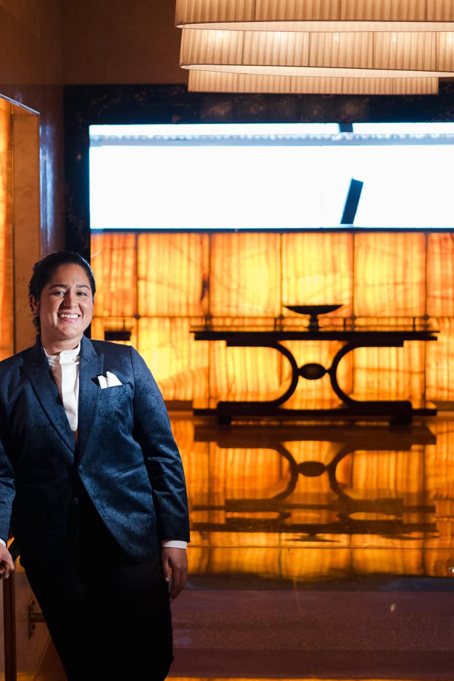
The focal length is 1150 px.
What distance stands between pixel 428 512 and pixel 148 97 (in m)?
3.50

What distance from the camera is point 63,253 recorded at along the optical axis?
136 inches

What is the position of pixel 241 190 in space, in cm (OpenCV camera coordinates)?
(14, -154, 1174)

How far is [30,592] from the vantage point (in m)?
5.26

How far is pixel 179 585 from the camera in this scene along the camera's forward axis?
342 cm

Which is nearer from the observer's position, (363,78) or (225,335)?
(363,78)

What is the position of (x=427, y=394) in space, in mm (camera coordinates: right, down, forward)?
(2073, 560, 12057)

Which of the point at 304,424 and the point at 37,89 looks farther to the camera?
the point at 304,424

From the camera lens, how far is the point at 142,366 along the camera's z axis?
347cm

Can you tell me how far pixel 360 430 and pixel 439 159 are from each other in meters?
2.98

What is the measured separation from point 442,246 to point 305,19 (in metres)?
9.63

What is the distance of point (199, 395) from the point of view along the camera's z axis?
1178cm

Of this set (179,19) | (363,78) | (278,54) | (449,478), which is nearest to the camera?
(179,19)

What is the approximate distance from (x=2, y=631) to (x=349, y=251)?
800 centimetres

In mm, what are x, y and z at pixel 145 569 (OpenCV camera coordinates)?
(-241, 671, 3383)

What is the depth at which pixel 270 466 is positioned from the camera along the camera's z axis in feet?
30.9

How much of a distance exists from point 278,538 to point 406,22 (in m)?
5.18

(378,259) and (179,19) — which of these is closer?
(179,19)

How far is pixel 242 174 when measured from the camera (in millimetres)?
11731

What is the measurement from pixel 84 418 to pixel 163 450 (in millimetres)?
270

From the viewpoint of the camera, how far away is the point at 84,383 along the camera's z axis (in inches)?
132

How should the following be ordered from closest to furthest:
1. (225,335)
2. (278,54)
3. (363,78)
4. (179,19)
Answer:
1. (179,19)
2. (278,54)
3. (363,78)
4. (225,335)

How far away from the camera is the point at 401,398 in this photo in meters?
12.0
